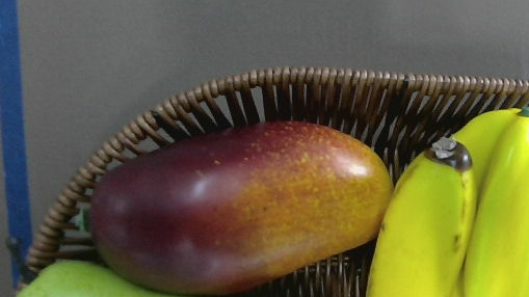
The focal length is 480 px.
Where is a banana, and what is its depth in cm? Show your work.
Position in the image: (428, 219)
Endpoints: (374, 255), (461, 266)
Span in the image = sqrt((461 - 374)^2 + (266 - 255)^2) = 88 px
Actual span: about 3.3 cm
Distance from the camera = focal length * actual span / span in the image = 480 * 3.3 / 88 = 18.0 cm
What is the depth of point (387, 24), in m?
0.248
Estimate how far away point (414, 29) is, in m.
0.250
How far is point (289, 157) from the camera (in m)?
0.178
